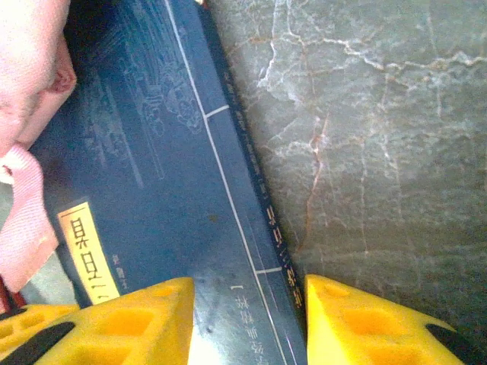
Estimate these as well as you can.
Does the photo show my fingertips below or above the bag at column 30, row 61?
below

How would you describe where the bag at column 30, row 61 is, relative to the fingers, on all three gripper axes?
left by 0.063 m, up by 0.066 m, forward by 0.024 m

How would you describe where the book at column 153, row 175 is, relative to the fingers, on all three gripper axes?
left by 0.034 m, up by 0.027 m, forward by 0.029 m

